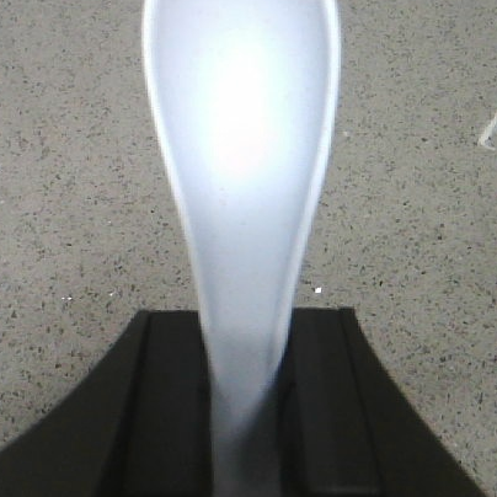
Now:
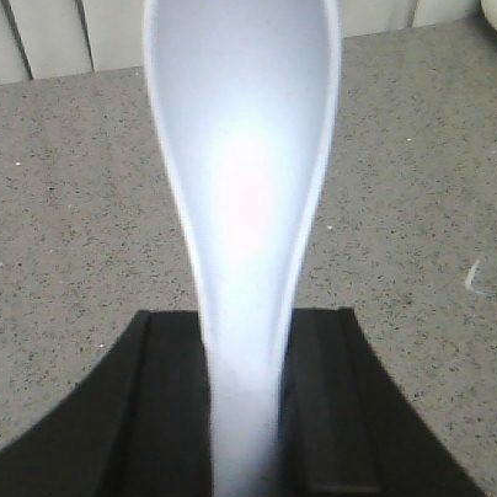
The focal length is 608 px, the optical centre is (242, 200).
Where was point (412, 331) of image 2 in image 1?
[440, 272]
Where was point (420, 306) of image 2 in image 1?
[450, 240]
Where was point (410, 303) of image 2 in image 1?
[439, 235]
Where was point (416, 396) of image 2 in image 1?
[440, 356]
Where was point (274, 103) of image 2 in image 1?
moved
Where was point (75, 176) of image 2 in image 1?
[20, 58]
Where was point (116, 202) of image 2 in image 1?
[75, 96]
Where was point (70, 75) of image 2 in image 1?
out of view
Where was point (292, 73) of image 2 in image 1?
moved
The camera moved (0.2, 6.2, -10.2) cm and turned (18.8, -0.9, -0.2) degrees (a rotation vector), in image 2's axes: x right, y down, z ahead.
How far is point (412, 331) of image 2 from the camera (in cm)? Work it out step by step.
In image 1: (440, 272)
Lens distortion: small
Without the rotation = (440, 272) rotated by (-18.8, 0.9, 0.2) degrees = (471, 493)
Parallax in y = 493 − 331 = 162 px
Pixels from centre = 493 − 200 = 293 px
Depth = (focal length × move down − pixels from centre × move ahead) / parallax = (608 × 6.2 − 293 × (-10.2)) / 162 = (3769.6 − (-2988.6)) / 162 = 6758.2 / 162 = 41.7 cm
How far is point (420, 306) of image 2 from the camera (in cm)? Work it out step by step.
In image 1: (450, 240)
Lens distortion: small
Without the rotation = (450, 240) rotated by (-18.8, 0.9, 0.2) degrees = (478, 454)
Parallax in y = 454 − 306 = 148 px
Pixels from centre = 454 − 200 = 254 px
Depth = (focal length × move down − pixels from centre × move ahead) / parallax = (608 × 6.2 − 254 × (-10.2)) / 148 = (3769.6 − (-2590.8)) / 148 = 6360.4 / 148 = 43.0 cm
